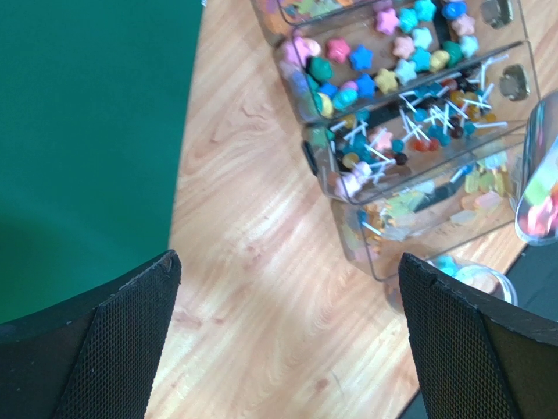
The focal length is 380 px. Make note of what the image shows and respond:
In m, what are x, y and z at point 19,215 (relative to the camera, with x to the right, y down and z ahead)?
(-0.199, 0.005, 0.294)

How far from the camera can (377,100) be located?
34.0cm

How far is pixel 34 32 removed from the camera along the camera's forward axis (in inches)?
11.42

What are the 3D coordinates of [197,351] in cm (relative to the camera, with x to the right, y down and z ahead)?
(-8.0, 14.0, 37.4)

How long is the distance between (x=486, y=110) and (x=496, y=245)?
166 mm

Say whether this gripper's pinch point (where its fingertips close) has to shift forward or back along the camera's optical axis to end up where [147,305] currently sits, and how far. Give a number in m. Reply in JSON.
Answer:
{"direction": "back", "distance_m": 0.034}

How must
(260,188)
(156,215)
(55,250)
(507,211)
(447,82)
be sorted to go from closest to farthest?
(55,250)
(156,215)
(260,188)
(447,82)
(507,211)

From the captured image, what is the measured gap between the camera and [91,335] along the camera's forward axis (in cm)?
8.4

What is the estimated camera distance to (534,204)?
8.66 inches

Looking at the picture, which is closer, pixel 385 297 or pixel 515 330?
pixel 515 330

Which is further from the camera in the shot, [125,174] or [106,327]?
[125,174]

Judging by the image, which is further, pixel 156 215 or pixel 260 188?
pixel 260 188

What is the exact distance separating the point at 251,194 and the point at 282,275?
3.53 inches

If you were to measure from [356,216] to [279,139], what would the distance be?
10.6cm

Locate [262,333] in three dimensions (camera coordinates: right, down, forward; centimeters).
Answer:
(-1.7, 12.9, 39.1)

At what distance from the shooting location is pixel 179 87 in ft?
1.104

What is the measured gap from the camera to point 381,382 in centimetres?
43.9

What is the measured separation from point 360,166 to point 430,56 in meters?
0.145

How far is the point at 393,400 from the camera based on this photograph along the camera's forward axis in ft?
1.464

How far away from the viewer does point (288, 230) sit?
38.5 cm

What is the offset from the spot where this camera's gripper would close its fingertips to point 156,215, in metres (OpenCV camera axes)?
(-0.114, -0.015, 0.195)

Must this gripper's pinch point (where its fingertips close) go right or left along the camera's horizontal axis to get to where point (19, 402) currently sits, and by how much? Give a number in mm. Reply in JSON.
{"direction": "left", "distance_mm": 47}

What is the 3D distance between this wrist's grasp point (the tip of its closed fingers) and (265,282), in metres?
0.242

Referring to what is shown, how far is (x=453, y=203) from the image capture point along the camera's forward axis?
0.435 m

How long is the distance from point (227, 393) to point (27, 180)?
0.891ft

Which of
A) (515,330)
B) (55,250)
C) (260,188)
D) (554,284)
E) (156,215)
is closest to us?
(515,330)

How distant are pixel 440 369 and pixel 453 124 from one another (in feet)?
1.187
